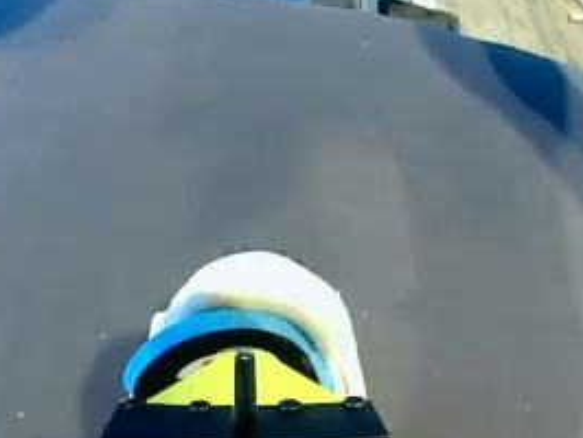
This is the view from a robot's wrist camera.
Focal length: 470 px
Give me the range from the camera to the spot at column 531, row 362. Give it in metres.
0.241 metres
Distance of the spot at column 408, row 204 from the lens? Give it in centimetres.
27.0 centimetres
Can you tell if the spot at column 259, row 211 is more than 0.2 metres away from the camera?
yes
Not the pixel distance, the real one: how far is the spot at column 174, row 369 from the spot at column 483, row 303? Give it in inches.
7.7 inches
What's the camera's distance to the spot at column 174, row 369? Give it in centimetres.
11.9 centimetres
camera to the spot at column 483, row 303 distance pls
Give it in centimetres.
25.2 centimetres
